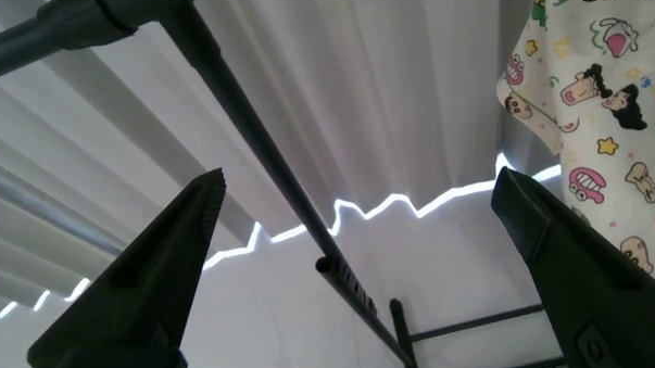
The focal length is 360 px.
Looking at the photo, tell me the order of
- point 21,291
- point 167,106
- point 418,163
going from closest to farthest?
point 167,106, point 418,163, point 21,291

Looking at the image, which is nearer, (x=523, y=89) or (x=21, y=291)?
(x=523, y=89)

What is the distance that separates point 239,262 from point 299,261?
0.863 ft

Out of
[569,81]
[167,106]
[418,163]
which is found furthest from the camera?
[418,163]

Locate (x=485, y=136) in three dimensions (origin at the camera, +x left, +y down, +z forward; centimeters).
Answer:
(-47.2, -14.2, 104.7)

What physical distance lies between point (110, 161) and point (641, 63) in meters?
1.15

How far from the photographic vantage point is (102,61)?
2.518 ft

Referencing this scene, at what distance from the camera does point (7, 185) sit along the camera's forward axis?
105.0 centimetres

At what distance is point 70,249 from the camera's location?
1357mm

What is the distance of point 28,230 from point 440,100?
1.45 meters

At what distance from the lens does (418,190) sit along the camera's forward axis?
125.1 cm

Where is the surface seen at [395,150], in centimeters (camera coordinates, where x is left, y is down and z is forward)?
(-21.0, -10.1, 107.9)

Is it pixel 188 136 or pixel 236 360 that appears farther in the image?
pixel 236 360

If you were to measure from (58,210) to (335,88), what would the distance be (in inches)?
40.33

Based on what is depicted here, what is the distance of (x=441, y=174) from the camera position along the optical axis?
1.18m

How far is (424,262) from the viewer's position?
1212 millimetres

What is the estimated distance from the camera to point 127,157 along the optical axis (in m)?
1.00

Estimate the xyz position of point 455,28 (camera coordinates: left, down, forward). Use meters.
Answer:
(-0.280, -0.339, 0.764)

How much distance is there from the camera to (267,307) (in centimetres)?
130.7

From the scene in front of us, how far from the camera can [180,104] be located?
0.88 meters

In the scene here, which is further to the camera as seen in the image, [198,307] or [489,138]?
[198,307]

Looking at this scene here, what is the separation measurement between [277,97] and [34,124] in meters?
0.61

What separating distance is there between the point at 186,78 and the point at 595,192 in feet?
2.69
